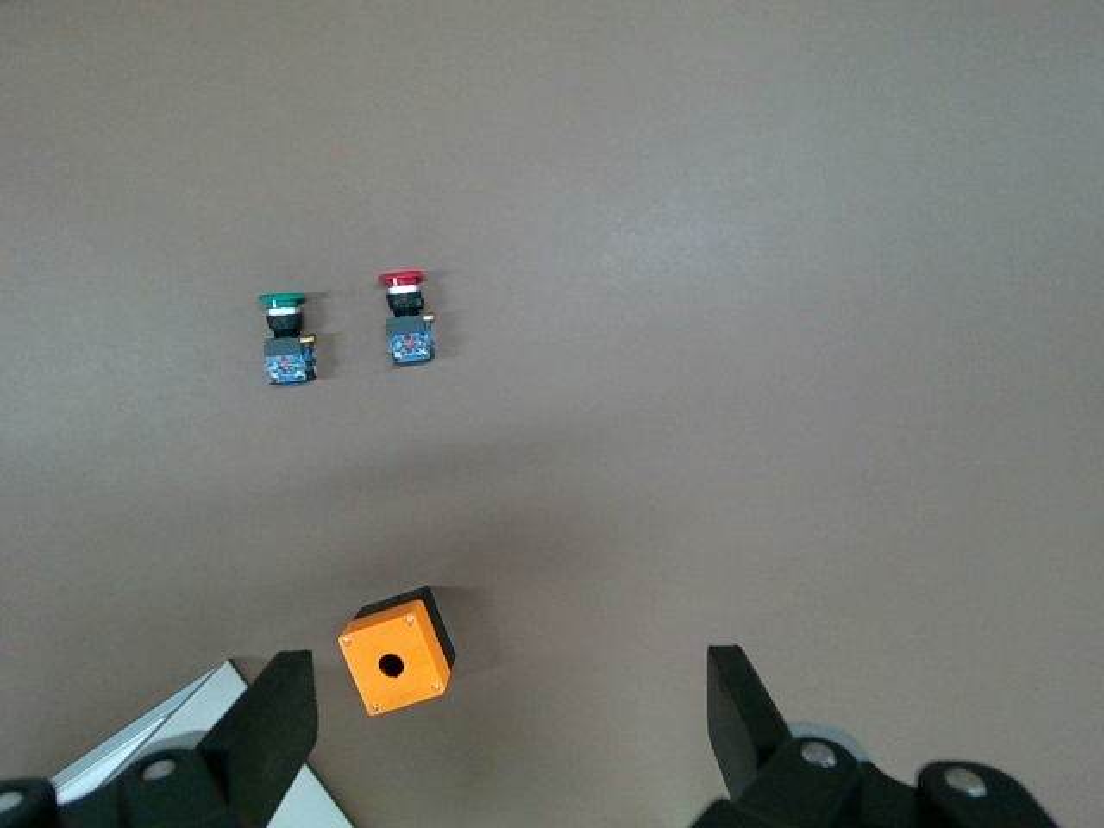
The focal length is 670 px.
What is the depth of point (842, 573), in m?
0.62
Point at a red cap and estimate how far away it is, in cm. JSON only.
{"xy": [404, 276], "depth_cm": 56.6}
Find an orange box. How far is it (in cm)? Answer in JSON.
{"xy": [397, 647], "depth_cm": 57.1}
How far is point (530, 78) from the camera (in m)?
0.57
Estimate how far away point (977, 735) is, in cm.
64.0
